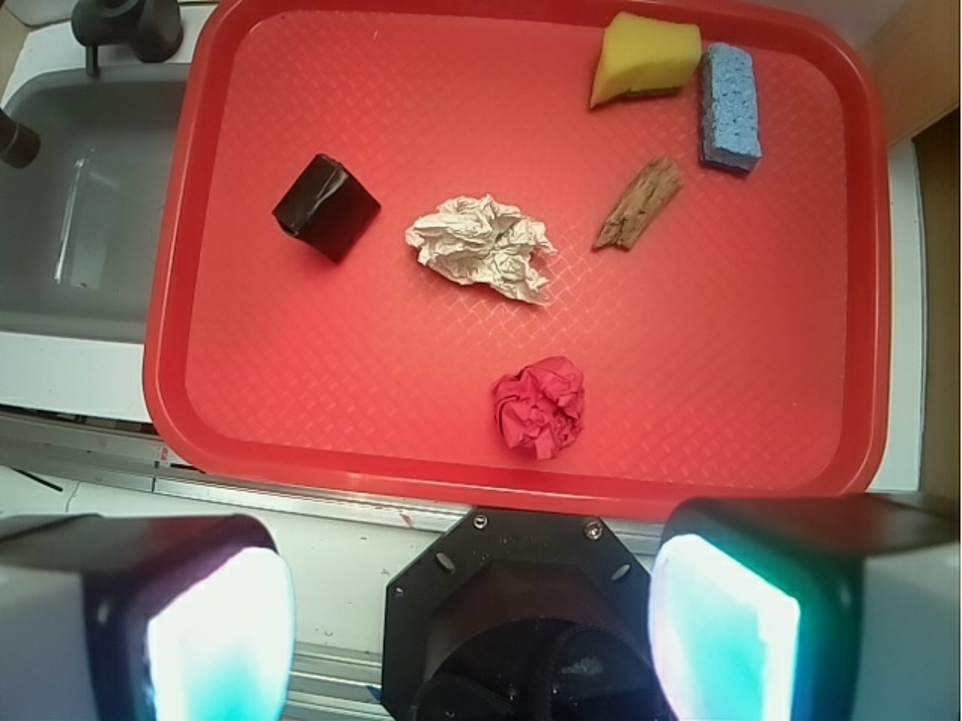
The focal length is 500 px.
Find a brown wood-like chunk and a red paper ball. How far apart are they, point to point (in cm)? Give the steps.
Brown wood-like chunk: at (638, 203), depth ≈ 27.4 cm
Red paper ball: at (538, 406), depth ≈ 26.3 cm
Offset across the image ≈ 12.7 cm
Depth offset = 27.4 - 26.3 = 1.1 cm
Straight-line distance = sqrt(offset across the image^2 + depth offset^2) = sqrt(12.7^2 + 1.1^2) = 12.7 cm
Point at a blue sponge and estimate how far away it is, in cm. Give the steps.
Position in the image: (729, 108)
Edges: (702, 108), (756, 108)
Apparent size = 756 - 702 = 54 px
Real size ≈ 3.1 cm
Distance = focal length * real size / apparent size = 500 * 3.1 / 54 = 28.7 cm
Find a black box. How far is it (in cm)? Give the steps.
Position in the image: (326, 206)
Edges: (304, 240), (352, 176)
Apparent size = sqrt((352 - 304)^2 + (240 - 176)^2) = 80 px
Real size ≈ 4.1 cm
Distance = focal length * real size / apparent size = 500 * 4.1 / 80 = 25.6 cm
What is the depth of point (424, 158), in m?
0.295
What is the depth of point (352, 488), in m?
0.267
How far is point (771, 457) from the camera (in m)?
0.276
